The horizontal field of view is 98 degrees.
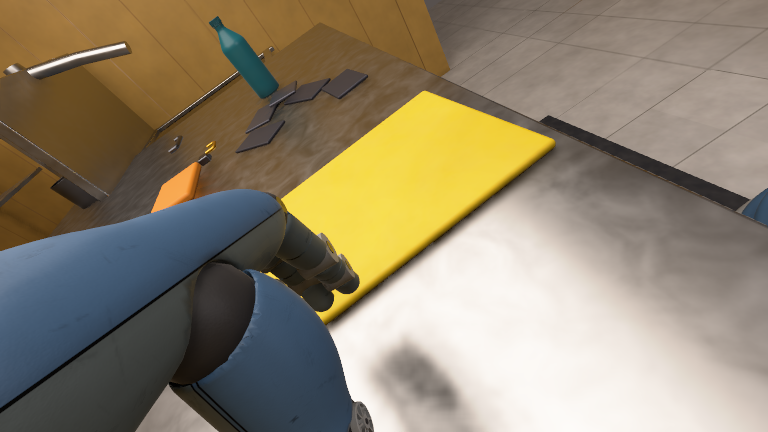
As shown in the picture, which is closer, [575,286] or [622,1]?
[575,286]

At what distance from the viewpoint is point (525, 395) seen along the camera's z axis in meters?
0.256

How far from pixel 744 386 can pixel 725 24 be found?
7.271ft

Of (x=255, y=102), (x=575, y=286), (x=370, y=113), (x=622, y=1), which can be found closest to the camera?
(x=575, y=286)

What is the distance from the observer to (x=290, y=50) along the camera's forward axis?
1.640m

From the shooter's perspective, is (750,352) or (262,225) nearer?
(262,225)

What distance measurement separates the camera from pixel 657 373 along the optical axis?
228 mm

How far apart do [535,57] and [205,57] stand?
83.01 inches

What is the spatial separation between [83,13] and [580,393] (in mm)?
2666

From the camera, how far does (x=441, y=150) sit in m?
0.488

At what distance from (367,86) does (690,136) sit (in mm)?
1320

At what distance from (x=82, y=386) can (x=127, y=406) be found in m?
0.012

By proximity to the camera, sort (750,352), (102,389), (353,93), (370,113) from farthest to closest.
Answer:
(353,93) > (370,113) > (750,352) > (102,389)

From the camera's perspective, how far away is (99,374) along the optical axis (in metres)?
0.067

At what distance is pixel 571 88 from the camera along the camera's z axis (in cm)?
182.6

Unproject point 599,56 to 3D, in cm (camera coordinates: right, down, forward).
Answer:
(121.1, -89.6, 188.9)

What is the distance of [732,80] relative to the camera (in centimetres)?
137.8

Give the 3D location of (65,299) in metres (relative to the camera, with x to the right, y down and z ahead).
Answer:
(-0.065, 0.017, 0.068)

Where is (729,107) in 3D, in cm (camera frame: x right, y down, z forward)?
(134.4, -42.2, 130.7)

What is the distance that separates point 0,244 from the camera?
81.17 inches

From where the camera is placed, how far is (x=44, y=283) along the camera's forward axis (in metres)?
0.068

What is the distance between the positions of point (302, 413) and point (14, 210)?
10.449ft

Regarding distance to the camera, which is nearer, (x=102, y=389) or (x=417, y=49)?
(x=102, y=389)
